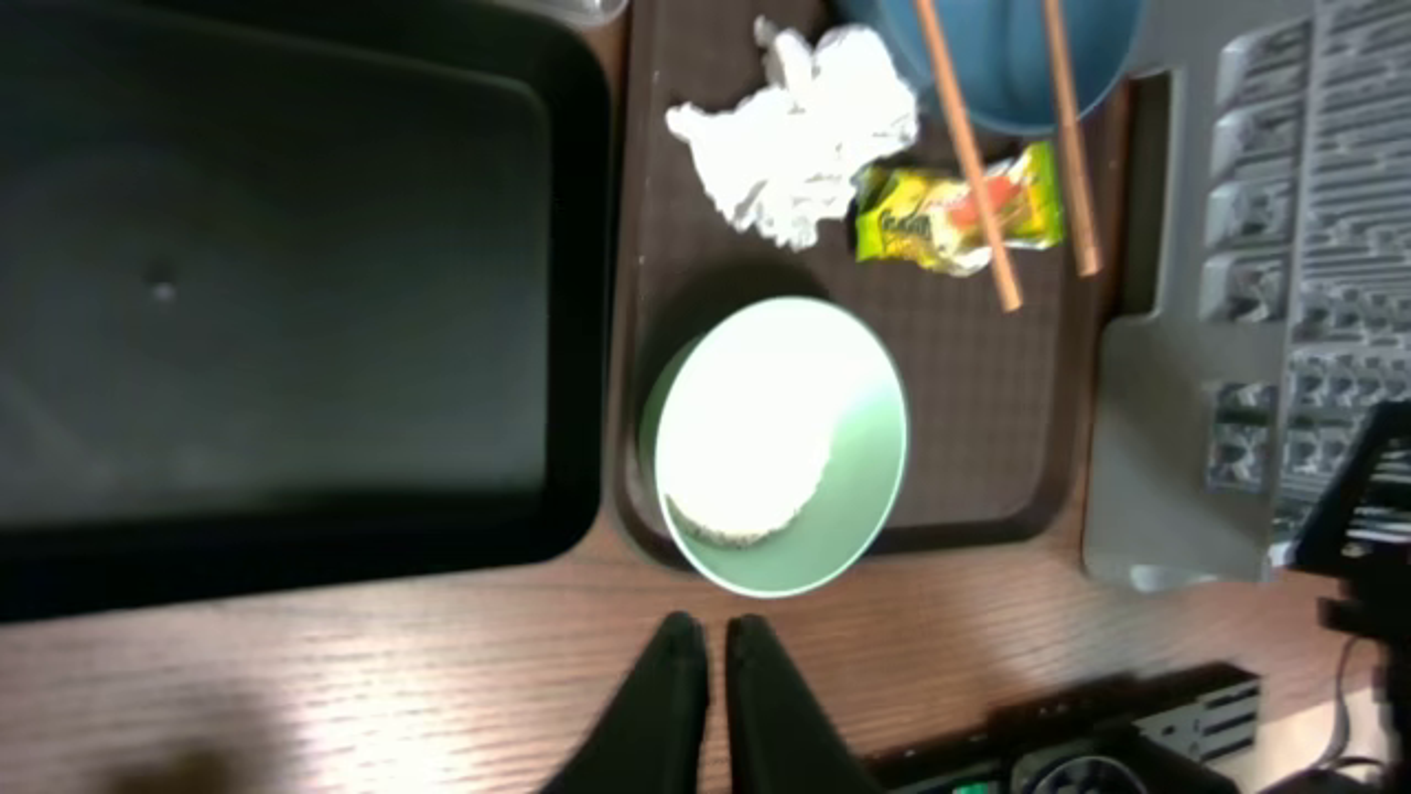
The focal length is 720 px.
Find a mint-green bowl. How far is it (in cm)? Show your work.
Pixel: (801, 329)
Edges: (723, 320), (839, 575)
Span in the image = sqrt((839 - 723)**2 + (575 - 320)**2) = 280 px
Real span ~ 12.0 cm
Depth = focal length * real span / span in the image = 720 * 12.0 / 280 = 30.9 cm
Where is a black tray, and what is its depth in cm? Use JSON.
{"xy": [305, 175], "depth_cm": 23.6}
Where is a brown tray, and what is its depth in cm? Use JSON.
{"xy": [997, 367], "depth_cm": 40.4}
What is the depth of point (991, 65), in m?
0.38
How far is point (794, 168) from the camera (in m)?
0.31
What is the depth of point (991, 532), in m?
0.41
